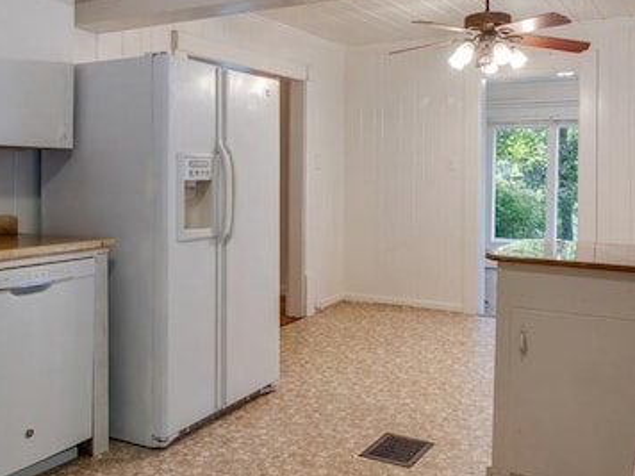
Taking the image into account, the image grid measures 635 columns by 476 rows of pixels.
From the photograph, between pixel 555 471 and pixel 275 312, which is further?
pixel 275 312

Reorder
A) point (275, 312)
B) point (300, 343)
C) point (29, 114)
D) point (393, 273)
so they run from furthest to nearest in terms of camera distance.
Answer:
point (393, 273) > point (300, 343) > point (275, 312) > point (29, 114)

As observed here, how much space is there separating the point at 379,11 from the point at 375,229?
2.04m

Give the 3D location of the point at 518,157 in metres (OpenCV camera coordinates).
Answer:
(2.59, -1.03, 7.37)

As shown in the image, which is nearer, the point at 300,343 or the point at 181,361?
the point at 181,361

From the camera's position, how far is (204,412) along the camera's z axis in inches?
115

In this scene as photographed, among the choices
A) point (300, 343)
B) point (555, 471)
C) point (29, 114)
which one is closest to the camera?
point (555, 471)

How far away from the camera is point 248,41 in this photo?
4239mm

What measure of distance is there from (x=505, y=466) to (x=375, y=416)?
36.5 inches

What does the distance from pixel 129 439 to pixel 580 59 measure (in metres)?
4.00

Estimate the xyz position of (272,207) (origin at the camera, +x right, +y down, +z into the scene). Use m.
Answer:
(-0.24, -0.17, 3.30)

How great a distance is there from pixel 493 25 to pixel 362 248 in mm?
2701

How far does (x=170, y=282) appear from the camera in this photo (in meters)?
2.70

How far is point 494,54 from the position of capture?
334 centimetres

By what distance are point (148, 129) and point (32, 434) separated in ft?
4.25

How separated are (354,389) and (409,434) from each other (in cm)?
62

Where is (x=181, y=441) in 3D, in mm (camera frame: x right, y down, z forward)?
(-604, 907, 2812)

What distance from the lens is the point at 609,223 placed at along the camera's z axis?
439 cm

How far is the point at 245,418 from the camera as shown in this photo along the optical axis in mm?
3040

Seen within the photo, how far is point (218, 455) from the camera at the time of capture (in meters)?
2.66

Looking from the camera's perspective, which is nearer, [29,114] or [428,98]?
[29,114]

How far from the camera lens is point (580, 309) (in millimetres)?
1969

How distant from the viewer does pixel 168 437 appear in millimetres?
2733
